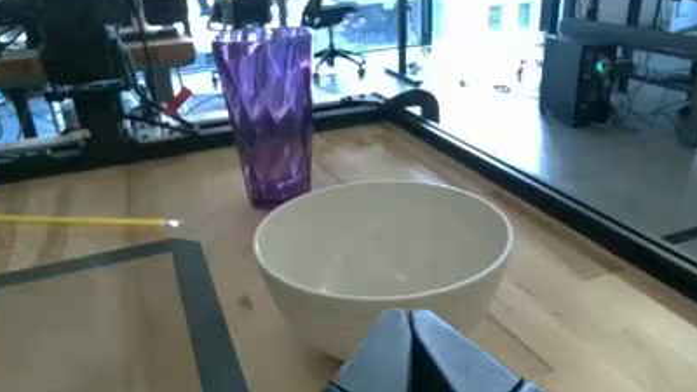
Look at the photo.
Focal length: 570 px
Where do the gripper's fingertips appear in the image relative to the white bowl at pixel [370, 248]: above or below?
In the image, the gripper's fingertips are below the white bowl at pixel [370, 248].
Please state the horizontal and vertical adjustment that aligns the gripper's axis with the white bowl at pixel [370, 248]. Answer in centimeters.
The gripper should go 0.7 cm left and 8.5 cm down.
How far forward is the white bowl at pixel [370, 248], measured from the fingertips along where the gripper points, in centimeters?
The white bowl at pixel [370, 248]: 27.0 cm.
